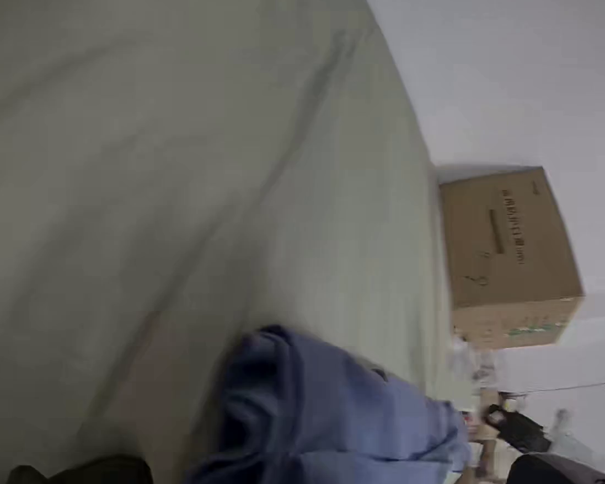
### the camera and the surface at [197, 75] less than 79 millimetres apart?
Nope

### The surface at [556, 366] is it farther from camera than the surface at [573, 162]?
Yep

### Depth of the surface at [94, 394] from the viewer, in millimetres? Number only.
67

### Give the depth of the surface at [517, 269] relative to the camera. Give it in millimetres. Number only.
920

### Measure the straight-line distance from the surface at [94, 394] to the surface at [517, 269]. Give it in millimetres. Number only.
1170

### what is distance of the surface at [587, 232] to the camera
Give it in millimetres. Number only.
1276

